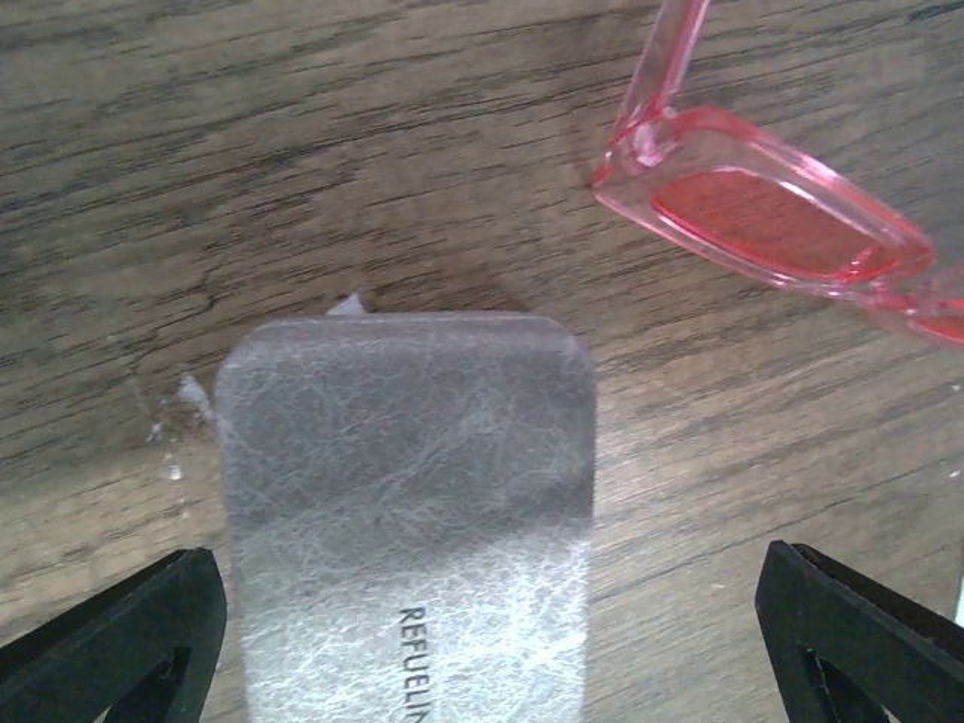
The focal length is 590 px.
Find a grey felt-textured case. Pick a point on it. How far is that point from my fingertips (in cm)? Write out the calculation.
Where the fingertips would meet: pixel (491, 581), depth ≈ 9.5 cm
Grey felt-textured case: pixel (407, 452), depth ≈ 10.1 cm
Forward = object depth - fingertip depth = 10.1 - 9.5 = 0.6 cm
Right of the fingertips ≈ -1.4 cm
Down from the fingertips ≈ -2.0 cm
Total distance = sqrt(forward^2 + right^2 + down^2) = sqrt(0.6^2 + (-1.4)^2 + (-2.0)^2) = 2.5 cm
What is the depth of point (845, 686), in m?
0.08
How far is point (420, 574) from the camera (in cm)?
10.6
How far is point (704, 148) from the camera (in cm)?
10.1
